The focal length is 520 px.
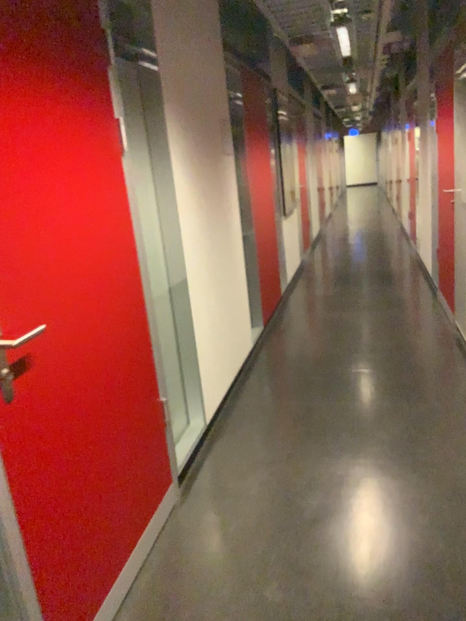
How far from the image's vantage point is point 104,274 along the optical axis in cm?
181

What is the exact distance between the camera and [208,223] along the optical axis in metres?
3.07

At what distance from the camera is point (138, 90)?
2326mm

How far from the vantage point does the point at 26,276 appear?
1380mm

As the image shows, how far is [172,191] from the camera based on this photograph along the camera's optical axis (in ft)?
8.27

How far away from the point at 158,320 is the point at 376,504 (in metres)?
1.28

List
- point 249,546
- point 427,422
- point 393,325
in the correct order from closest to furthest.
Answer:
point 249,546
point 427,422
point 393,325

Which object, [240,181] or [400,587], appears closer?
[400,587]

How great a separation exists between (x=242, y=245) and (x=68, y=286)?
2418mm

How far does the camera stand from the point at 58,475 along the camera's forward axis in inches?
58.1

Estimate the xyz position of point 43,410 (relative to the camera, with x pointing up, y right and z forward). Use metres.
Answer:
(-0.29, -0.51, 1.42)

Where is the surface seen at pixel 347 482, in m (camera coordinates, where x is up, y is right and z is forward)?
(-0.80, 0.51, 2.32)

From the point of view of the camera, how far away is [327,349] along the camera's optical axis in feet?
12.9

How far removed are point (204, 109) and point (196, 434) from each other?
1837mm

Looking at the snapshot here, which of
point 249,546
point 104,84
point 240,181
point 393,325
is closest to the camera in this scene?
point 104,84

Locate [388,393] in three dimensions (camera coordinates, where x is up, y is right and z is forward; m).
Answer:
(-0.53, 0.93, 3.12)

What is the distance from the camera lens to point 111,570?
1793 millimetres

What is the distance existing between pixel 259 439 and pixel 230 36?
9.16 ft

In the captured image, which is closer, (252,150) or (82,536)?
(82,536)

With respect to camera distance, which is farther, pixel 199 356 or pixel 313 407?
pixel 313 407

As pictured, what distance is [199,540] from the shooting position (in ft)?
6.75

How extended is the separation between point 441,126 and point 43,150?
3788mm

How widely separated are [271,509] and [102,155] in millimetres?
1563
